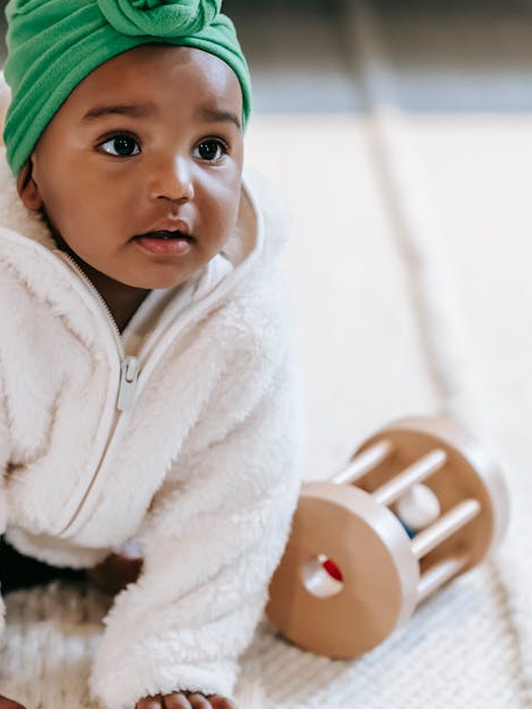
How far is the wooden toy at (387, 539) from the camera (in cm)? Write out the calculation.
Edge pixels: (271, 626), (485, 453)
Actual span ≈ 14.5 cm
Span in pixels = sqrt((485 - 271)^2 + (626 - 453)^2) = 275 px
Focal length ≈ 2730 px
Distance from the camera = focal length * actual span / span in pixels = 2730 * 14.5 / 275 = 143.9 cm
